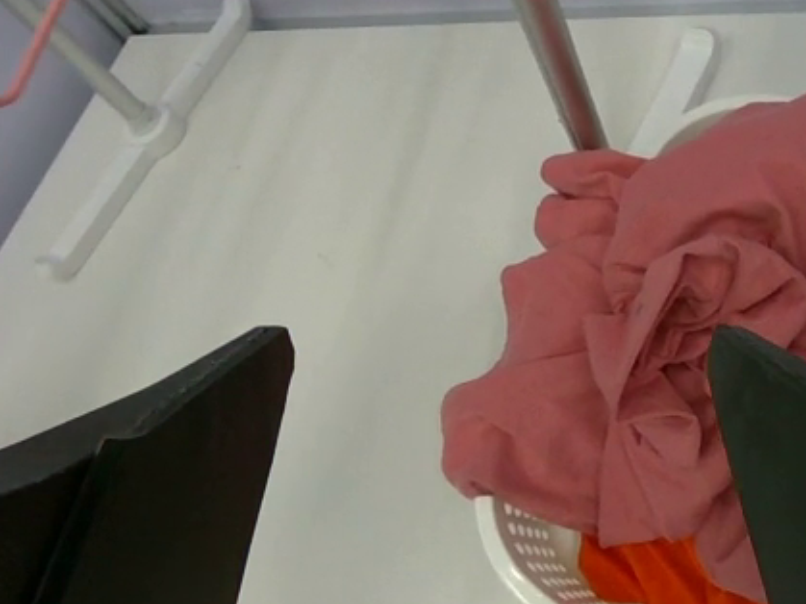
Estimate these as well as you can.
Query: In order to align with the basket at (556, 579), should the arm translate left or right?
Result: right
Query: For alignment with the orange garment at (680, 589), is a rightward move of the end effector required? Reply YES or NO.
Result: YES
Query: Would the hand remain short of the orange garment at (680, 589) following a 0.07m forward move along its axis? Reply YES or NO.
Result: NO
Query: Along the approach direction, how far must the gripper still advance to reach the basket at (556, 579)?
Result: about 4.6cm
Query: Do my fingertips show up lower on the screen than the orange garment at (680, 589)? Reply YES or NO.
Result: NO
